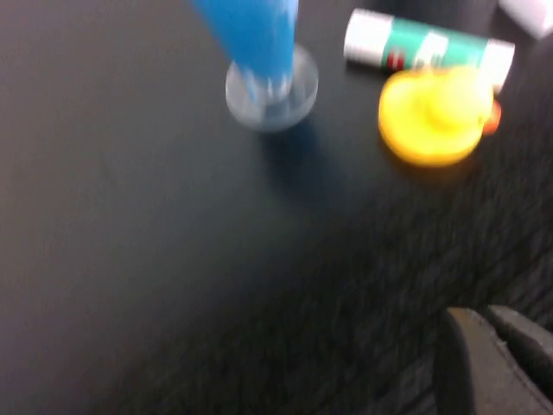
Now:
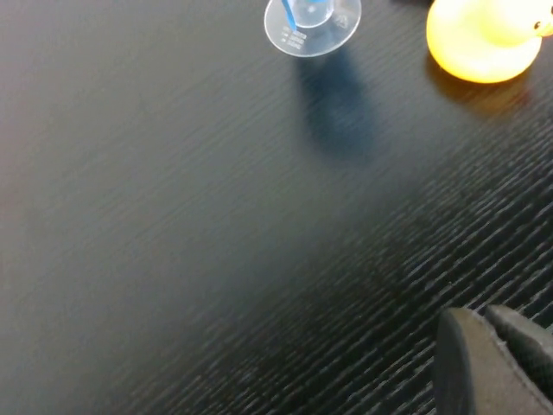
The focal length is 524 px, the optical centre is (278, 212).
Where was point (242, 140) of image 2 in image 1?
[204, 209]
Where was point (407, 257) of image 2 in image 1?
[360, 331]
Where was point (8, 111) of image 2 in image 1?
out of view
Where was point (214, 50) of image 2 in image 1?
[176, 116]
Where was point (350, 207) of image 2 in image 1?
[307, 280]
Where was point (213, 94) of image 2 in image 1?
[176, 161]
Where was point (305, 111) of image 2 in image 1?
[265, 181]
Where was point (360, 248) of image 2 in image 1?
[317, 321]
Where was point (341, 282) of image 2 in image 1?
[299, 355]
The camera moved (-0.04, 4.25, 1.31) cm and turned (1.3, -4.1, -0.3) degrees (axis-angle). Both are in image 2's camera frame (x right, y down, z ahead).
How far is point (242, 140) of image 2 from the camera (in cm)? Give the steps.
In image 1: (204, 209)
Lens distortion: small
With the camera's turn undone = (204, 209) rotated by (-1.3, 4.1, 0.3) degrees = (242, 221)
Disparity in y = 221 - 140 = 81 px
Pixels from centre = 221 - 212 = 9 px
Depth = (focal length * move down - pixels from centre * move ahead) / disparity = (524 * 4.25 - 9 * 1.31) / 81 = (2227 - 11.79) / 81 = 2215.21 / 81 = 27.3 cm
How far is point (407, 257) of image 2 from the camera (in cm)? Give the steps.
In image 1: (360, 331)
Lens distortion: small
With the camera's turn undone = (360, 331) rotated by (-1.3, 4.1, 0.3) degrees = (399, 346)
Disparity in y = 346 - 257 = 89 px
Pixels from centre = 346 - 212 = 134 px
Depth = (focal length * move down - pixels from centre * move ahead) / disparity = (524 * 4.25 - 134 * 1.31) / 89 = (2227 - 175.54) / 89 = 2051.46 / 89 = 23.1 cm
